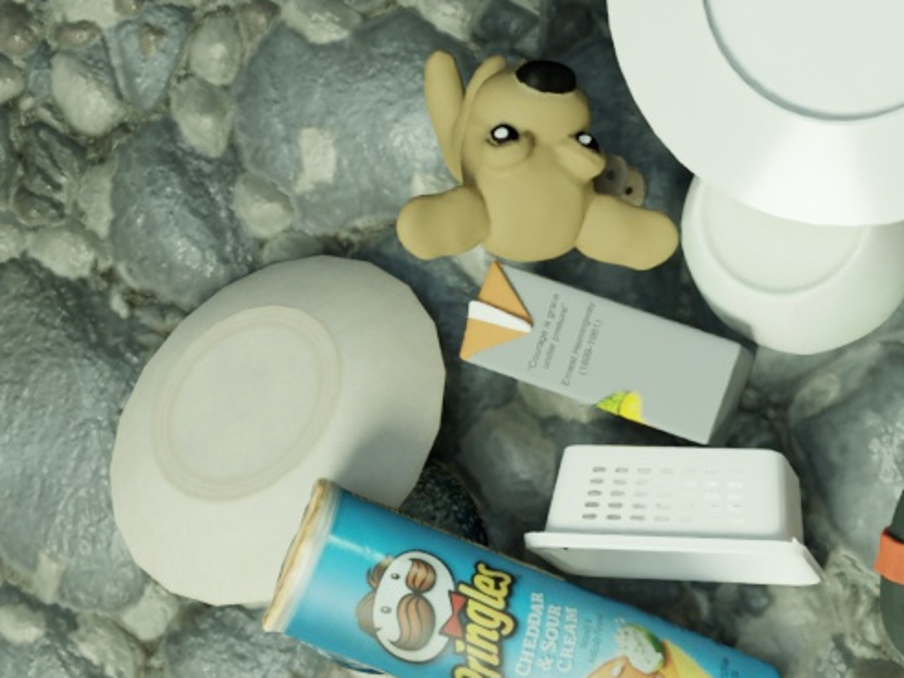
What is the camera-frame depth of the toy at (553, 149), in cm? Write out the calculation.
Edge pixels: (396, 226), (677, 228)
True span across the view ≈ 13.0 cm
Span in pixels = √((677 − 396)² + (228 − 226)²) = 281 px
Focal length ≈ 1690 px
Depth = focal length × true span / span in pixels = 1690 × 13.0 / 281 = 78.2 cm
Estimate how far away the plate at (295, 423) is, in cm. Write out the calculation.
Edge pixels: (266, 266), (266, 604)
True span across the view ≈ 16.4 cm
Span in pixels = 604 − 266 = 338 px
Depth = focal length × true span / span in pixels = 1690 × 16.4 / 338 = 82.0 cm
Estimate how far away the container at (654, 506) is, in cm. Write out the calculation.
Edge pixels: (525, 543), (813, 556)
True span across the view ≈ 13.5 cm
Span in pixels = √((813 − 525)² + (556 − 543)²) = 288 px
Depth = focal length × true span / span in pixels = 1690 × 13.5 / 288 = 79.2 cm
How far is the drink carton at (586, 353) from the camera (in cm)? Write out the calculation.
Edge pixels: (470, 307), (738, 401)
True span across the view ≈ 13.4 cm
Span in pixels = √((738 − 470)² + (401 − 307)²) = 284 px
Depth = focal length × true span / span in pixels = 1690 × 13.4 / 284 = 79.7 cm
